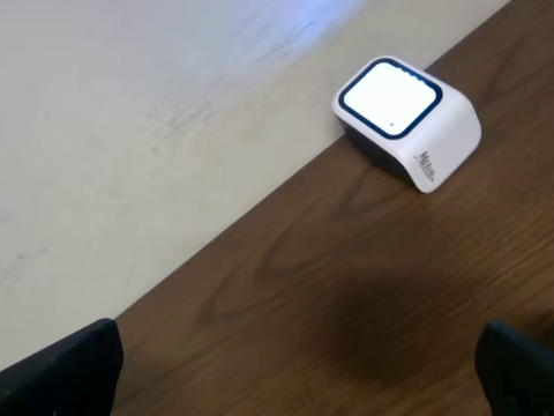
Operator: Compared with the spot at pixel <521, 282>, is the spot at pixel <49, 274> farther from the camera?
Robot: yep
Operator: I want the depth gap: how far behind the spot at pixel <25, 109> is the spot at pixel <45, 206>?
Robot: Close to 2.1 inches.
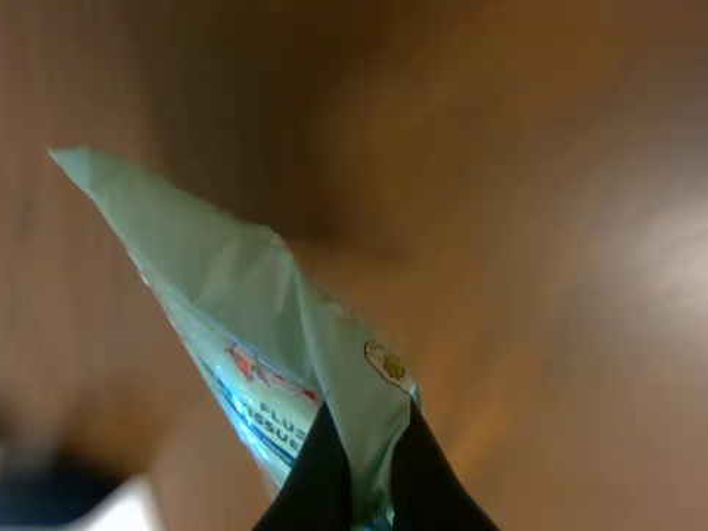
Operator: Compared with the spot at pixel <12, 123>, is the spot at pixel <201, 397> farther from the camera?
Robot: yep
